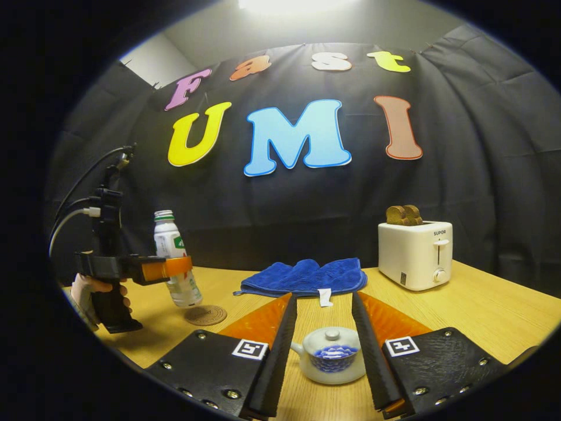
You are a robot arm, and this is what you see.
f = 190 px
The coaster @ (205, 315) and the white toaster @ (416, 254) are 44 cm apart.
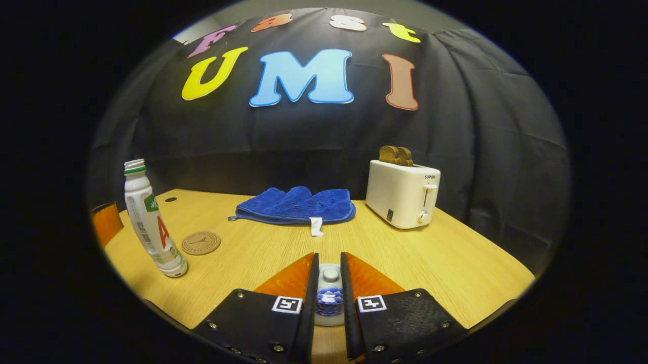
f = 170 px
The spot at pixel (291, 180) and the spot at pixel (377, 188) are 30 cm apart.
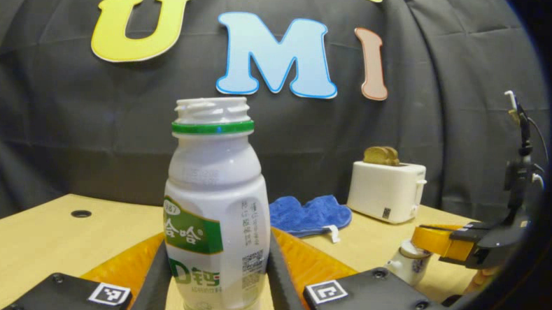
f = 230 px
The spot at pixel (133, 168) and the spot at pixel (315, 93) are 61 cm apart.
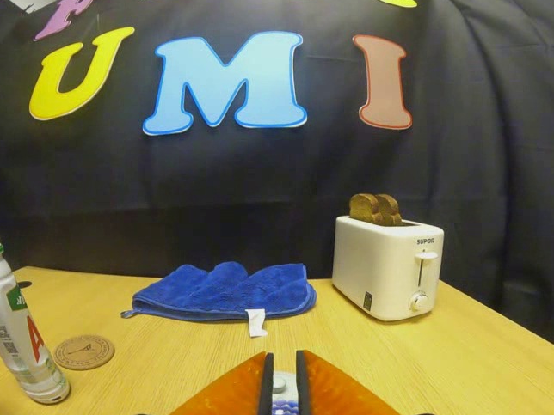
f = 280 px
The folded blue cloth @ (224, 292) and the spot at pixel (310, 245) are 26 cm apart.
